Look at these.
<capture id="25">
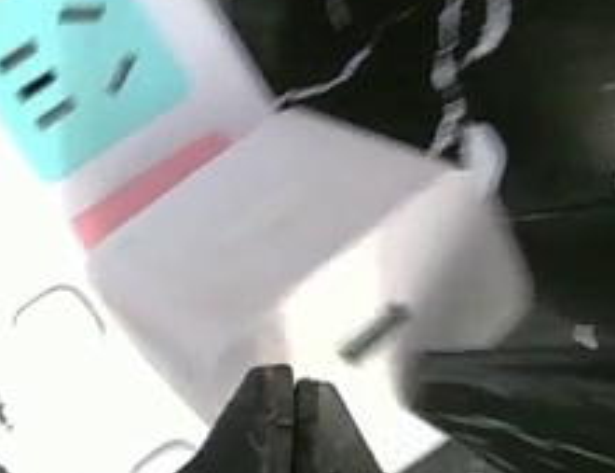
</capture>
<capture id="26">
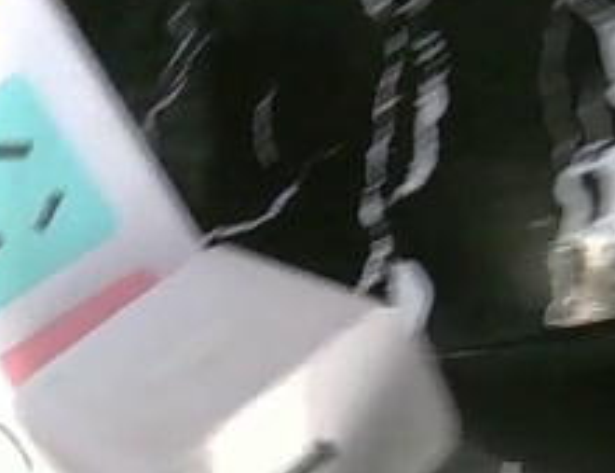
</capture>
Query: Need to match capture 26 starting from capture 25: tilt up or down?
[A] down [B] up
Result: B
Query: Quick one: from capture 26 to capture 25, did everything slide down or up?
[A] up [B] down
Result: A
